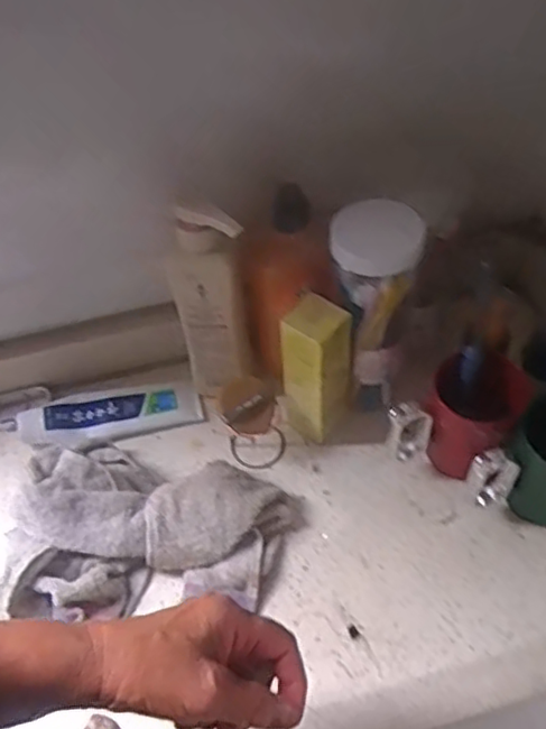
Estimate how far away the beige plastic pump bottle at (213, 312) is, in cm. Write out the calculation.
Endpoints: (202, 203), (213, 397)
Actual span ~ 16.7 cm
Span in the image = sqrt((213 - 202)**2 + (397 - 203)**2) = 194 px
Focal length ~ 690 px
Distance = focal length * actual span / span in the image = 690 * 16.7 / 194 = 59.4 cm
